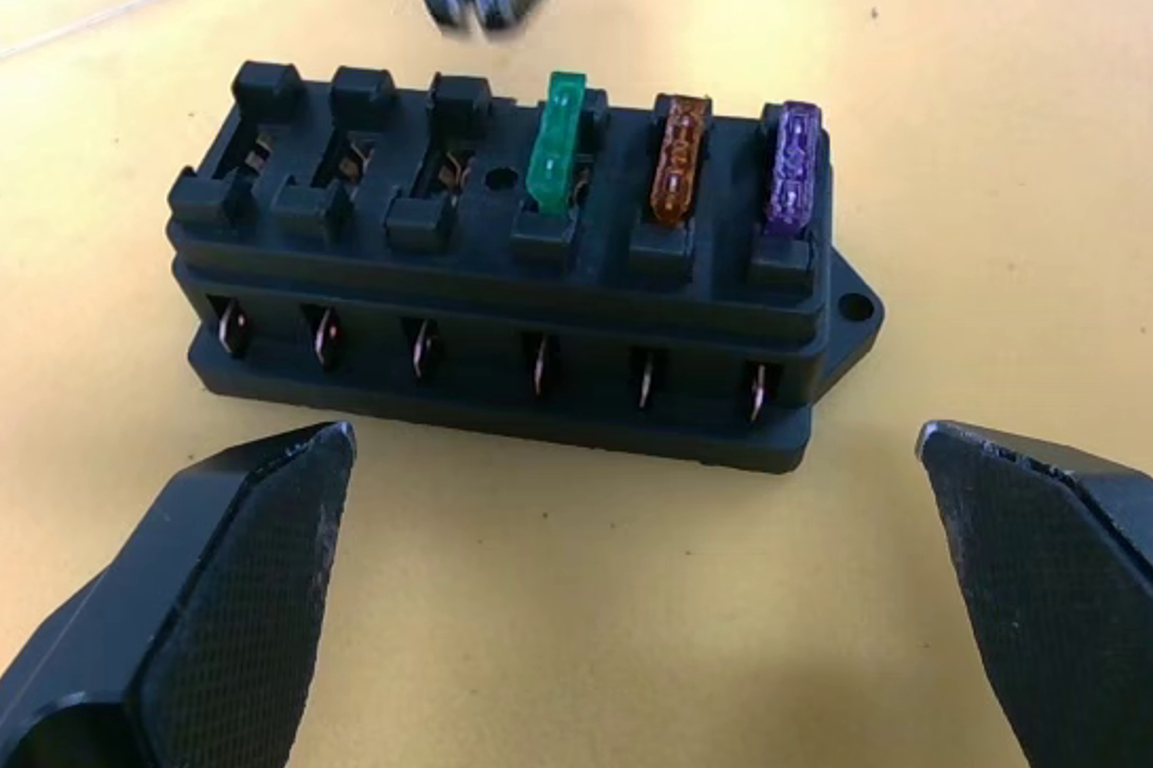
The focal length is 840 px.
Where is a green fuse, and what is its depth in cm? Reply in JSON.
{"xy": [560, 140], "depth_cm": 10.8}
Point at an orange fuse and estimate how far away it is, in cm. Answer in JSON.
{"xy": [676, 157], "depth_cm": 10.7}
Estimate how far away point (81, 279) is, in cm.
14.5
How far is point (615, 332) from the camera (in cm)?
10.8
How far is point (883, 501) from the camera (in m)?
0.114
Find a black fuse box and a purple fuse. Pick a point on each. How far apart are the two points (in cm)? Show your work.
Black fuse box: pixel (518, 279), depth ≈ 10.6 cm
Purple fuse: pixel (790, 161), depth ≈ 10.4 cm
Offset across the image ≈ 3.7 cm
Depth offset = 10.6 - 10.4 = 0.2 cm
Distance = sqrt(offset across the image^2 + depth offset^2) = sqrt(3.7^2 + 0.2^2) = 3.7 cm
